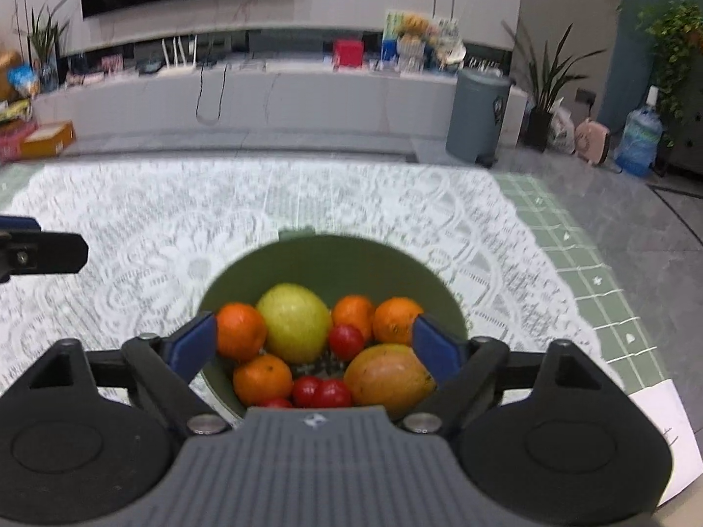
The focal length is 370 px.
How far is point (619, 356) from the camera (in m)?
0.29
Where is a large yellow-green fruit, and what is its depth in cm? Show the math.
Pixel: (298, 320)
Endpoints: (286, 283), (305, 363)
Apparent size = √((305 - 286)² + (363 - 283)²) = 82 px
Actual size ≈ 6.8 cm
Distance = focal length × actual size / apparent size = 370 × 6.8 / 82 = 30.7 cm
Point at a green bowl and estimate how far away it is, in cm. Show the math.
Pixel: (336, 267)
Endpoints: (227, 268), (449, 291)
Apparent size = √((449 - 227)² + (291 - 268)²) = 223 px
Actual size ≈ 18.2 cm
Distance = focal length × actual size / apparent size = 370 × 18.2 / 223 = 30.2 cm
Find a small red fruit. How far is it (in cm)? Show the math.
Pixel: (347, 342)
Endpoints: (333, 352), (358, 328)
Apparent size = √((358 - 333)² + (352 - 328)²) = 35 px
Actual size ≈ 2.8 cm
Distance = focal length × actual size / apparent size = 370 × 2.8 / 35 = 29.6 cm
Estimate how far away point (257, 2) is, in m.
1.60
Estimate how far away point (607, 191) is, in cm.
146.2
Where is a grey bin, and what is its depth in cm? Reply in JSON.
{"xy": [481, 93], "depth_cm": 137.9}
